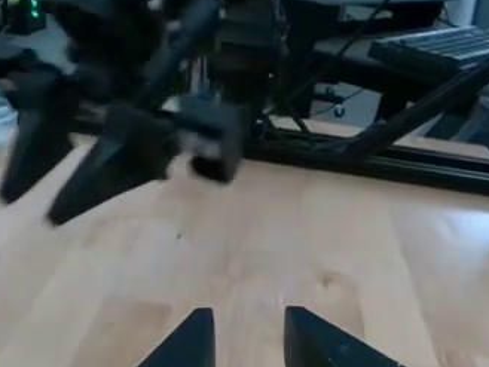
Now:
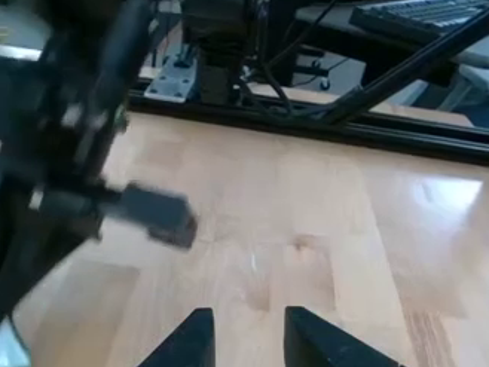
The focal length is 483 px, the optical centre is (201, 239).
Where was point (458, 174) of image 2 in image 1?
[484, 208]
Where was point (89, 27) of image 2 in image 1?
moved
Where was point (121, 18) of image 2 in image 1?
moved
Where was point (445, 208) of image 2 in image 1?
[471, 243]
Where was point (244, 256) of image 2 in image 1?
[272, 293]
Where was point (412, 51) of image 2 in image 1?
[434, 85]
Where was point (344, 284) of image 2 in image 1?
[373, 322]
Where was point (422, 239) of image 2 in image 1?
[451, 276]
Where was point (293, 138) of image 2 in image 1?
[316, 172]
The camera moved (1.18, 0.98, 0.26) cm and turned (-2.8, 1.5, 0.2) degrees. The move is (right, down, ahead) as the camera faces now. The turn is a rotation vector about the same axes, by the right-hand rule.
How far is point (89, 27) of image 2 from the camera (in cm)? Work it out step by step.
Match in image 1: it moved, so can't triangulate
Depth ≈ 23.4 cm
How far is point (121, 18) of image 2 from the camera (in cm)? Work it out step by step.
Match in image 1: it moved, so can't triangulate
Depth ≈ 24.2 cm
